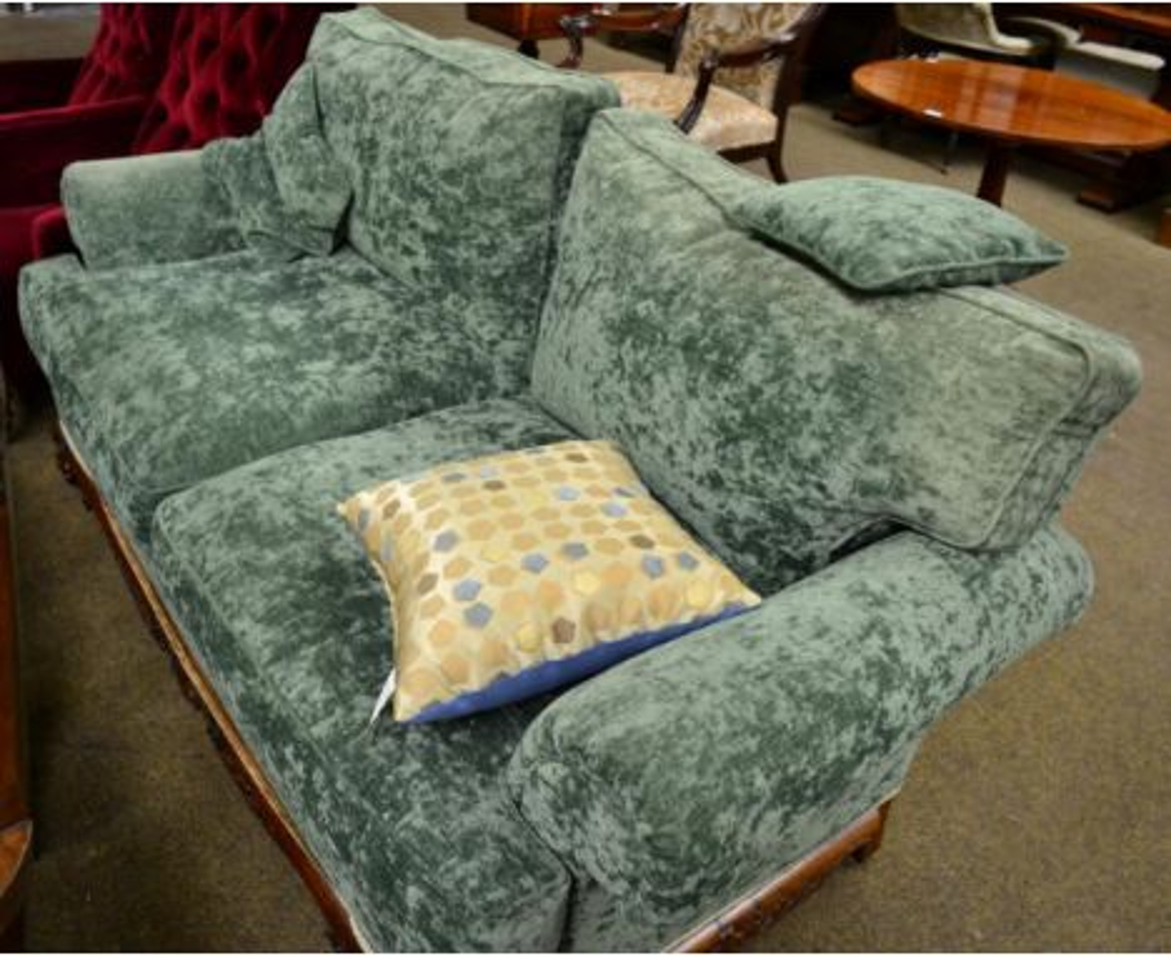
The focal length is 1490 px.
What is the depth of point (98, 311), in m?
2.580
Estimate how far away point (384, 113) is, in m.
2.625
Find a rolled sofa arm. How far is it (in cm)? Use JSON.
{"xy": [779, 719], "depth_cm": 161.6}
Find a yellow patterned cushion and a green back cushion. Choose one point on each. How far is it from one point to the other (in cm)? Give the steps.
Yellow patterned cushion: at (529, 576), depth ≈ 179.1 cm
Green back cushion: at (799, 371), depth ≈ 194.3 cm
Gap across the image ≈ 43.1 cm
Depth gap = 194.3 − 179.1 = 15.2 cm
Straight-line distance = √(gap across the image² + depth gap²) = √(43.1² + 15.2²) = 45.7 cm
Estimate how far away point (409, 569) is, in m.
1.860
